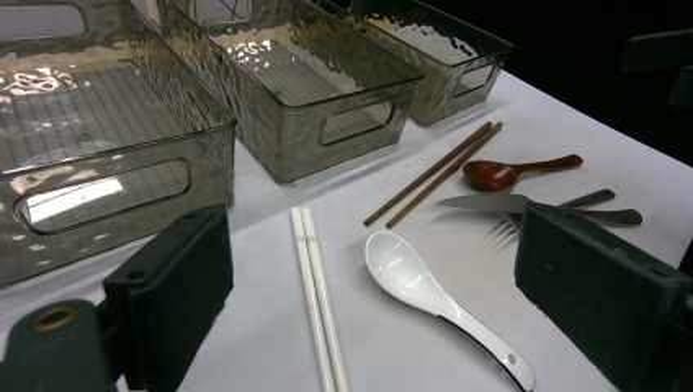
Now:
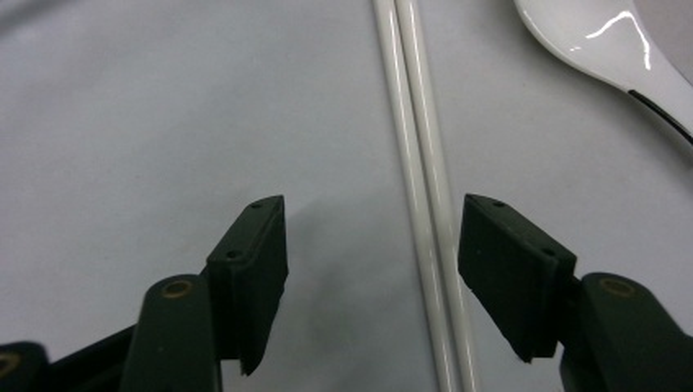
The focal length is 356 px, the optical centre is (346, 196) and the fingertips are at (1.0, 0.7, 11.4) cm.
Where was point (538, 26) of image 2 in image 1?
[381, 281]
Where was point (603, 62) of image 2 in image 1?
[420, 299]
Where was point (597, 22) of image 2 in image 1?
[412, 277]
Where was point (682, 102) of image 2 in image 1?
[466, 321]
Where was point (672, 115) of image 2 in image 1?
[463, 328]
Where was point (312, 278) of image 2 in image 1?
out of view
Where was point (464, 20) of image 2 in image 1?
[349, 281]
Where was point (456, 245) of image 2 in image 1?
out of view
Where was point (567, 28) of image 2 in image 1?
[397, 281]
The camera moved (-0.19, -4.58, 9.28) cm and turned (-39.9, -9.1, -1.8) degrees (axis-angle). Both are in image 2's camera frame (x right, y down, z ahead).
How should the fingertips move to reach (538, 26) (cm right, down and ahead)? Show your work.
In image 1: (381, 281)
Lens distortion: small
With the camera's turn undone = (381, 281) rotated by (39.9, 9.1, 1.8) degrees = (449, 19)
Disparity in x = 449 − 538 = -89 px
Pixels from centre = 449 − 346 = 103 px
Depth = (focal length × move right − pixels from centre × move ahead) / disparity = (356 × (-0.19) − 103 × 9.28) / (-89) = (-67.64 − 955.84) / (-89) = -1023.48 / (-89) = 11.5 cm
Right of the camera = (x − centre x) × depth / focal length = (538 − 346) × 11.5 / 356 = 6.2 cm
Down from the camera = (y − centre y) × depth / focal length = (26 − 196) × 11.5 / 356 = -5.5 cm
From the fingertips = (right, down, depth) − fingertips = (6.2, -5.5, 11.5) − (1.0, 0.7, 11.4) = (5.2, -6.2, 0.1) cm
Between the fingers? no
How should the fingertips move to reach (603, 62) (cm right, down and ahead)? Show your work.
In image 1: (420, 299)
Lens distortion: small
With the camera's turn undone = (420, 299) rotated by (39.9, 9.1, 1.8) degrees = (490, 41)
Disparity in x = 490 − 603 = -113 px
Pixels from centre = 490 − 346 = 144 px
Depth = (focal length × move right − pixels from centre × move ahead) / disparity = (356 × (-0.19) − 144 × 9.28) / (-113) = (-67.64 − 1336.32) / (-113) = -1403.96 / (-113) = 12.4 cm
Right of the camera ≈ 9.1 cm
Down from the camera ≈ -4.8 cm
From the fingertips = (right, down, depth) − fingertips = (9.1, -4.8, 12.4) − (1.0, 0.7, 11.4) = (8.1, -5.5, 1.0) cm
Between the fingers? no
